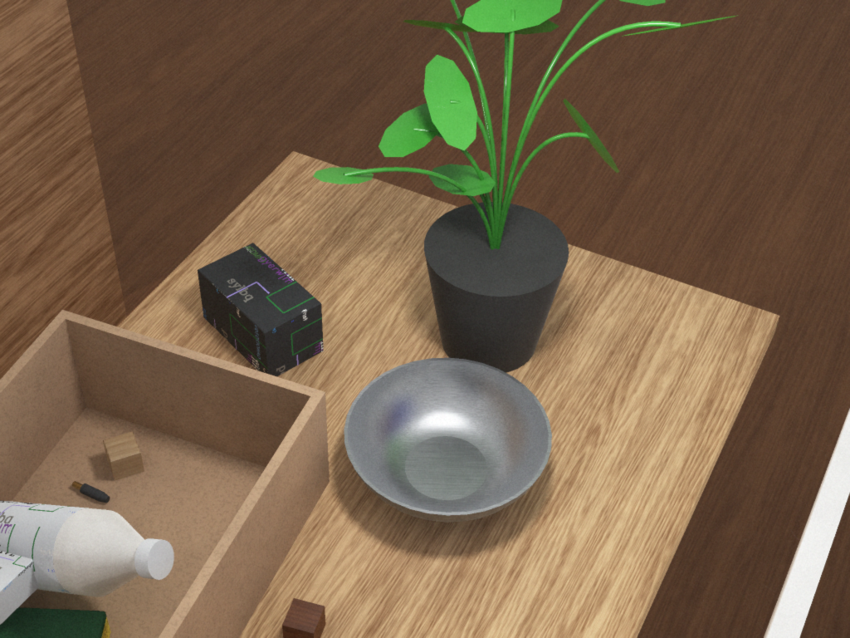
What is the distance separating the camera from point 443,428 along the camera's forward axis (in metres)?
1.210

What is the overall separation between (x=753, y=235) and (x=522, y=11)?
1943 mm

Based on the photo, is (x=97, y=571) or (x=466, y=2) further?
(x=466, y=2)

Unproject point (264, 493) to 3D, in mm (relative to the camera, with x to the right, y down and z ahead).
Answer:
(-127, 138, 1009)

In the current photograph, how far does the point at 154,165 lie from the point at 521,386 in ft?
6.711

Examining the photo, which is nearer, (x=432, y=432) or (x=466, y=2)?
(x=432, y=432)

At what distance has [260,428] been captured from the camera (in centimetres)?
113.8

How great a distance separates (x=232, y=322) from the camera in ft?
4.142

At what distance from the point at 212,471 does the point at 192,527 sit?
0.065 meters

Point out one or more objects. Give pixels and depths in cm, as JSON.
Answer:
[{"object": "block", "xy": [304, 620], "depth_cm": 103.0}, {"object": "bottle", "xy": [80, 547], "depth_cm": 97.5}]

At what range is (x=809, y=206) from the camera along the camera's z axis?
2992mm

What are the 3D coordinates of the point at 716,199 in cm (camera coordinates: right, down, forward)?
(68.5, -28.0, 300.2)

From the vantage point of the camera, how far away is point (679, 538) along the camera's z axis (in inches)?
45.00

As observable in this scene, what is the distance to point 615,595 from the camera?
42.75 inches

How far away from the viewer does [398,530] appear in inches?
44.47

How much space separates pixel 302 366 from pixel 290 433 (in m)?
0.226

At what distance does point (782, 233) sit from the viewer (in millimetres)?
2919
